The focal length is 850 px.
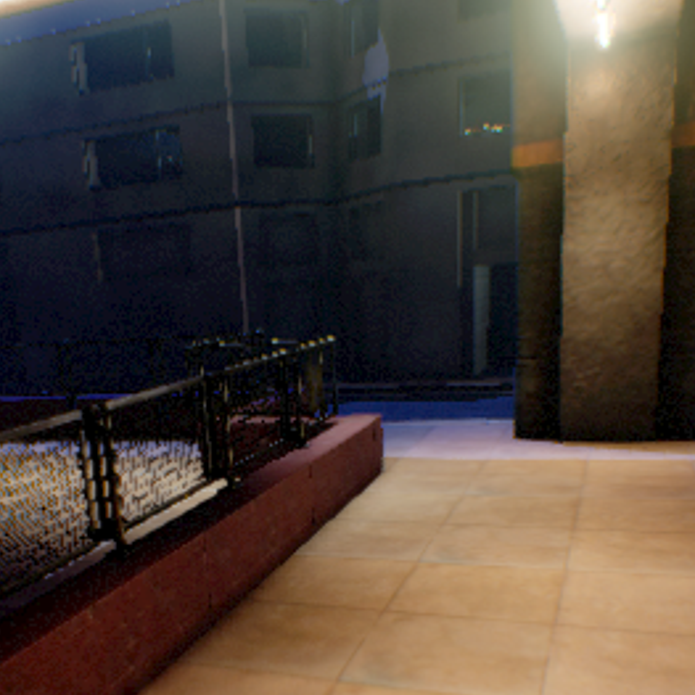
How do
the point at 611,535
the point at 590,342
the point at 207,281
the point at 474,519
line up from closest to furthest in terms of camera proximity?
the point at 611,535
the point at 474,519
the point at 590,342
the point at 207,281

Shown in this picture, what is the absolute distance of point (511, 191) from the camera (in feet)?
88.2

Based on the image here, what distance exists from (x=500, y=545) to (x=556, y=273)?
6.91 meters

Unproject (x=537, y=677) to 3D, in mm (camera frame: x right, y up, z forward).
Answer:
(1460, -2559, 6355)

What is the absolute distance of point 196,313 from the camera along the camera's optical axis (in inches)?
1158

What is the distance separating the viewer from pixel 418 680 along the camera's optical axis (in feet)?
20.8

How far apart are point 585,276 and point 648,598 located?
787 cm

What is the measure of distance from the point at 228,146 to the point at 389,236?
5.95 m

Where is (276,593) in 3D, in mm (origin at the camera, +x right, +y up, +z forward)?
(-741, -2539, 8372)

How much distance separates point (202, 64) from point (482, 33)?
336 inches

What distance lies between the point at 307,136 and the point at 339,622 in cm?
2465

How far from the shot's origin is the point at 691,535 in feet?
32.3

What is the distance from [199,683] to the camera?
250 inches

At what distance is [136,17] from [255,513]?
80.2 ft

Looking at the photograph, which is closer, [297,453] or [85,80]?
[297,453]

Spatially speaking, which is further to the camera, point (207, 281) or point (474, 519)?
point (207, 281)

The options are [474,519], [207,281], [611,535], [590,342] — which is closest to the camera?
[611,535]

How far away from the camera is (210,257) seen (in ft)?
95.5

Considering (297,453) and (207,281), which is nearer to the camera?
(297,453)

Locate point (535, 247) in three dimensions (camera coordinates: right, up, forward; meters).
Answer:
(3.06, 1.51, 15.56)

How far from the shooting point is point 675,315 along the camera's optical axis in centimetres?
1502

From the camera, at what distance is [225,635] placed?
288 inches

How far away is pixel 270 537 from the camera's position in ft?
29.6
